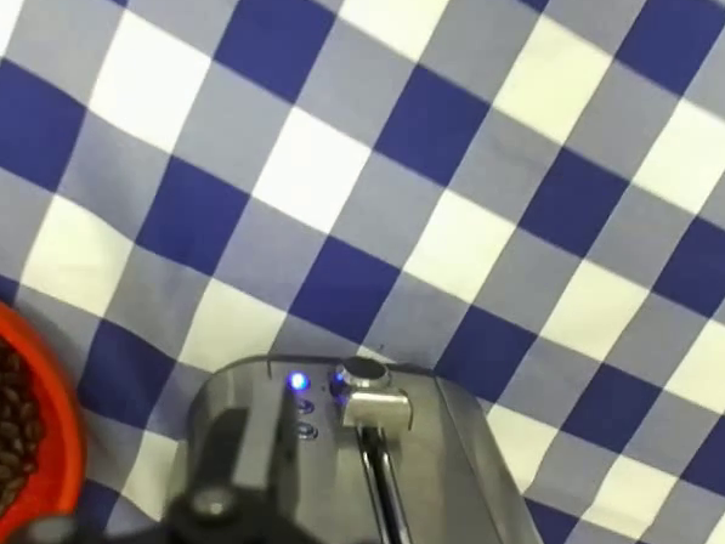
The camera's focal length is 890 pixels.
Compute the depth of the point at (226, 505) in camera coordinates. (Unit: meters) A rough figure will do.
0.11 meters.
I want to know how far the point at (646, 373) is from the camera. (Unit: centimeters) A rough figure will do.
47 centimeters.
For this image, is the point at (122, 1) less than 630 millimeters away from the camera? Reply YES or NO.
YES.
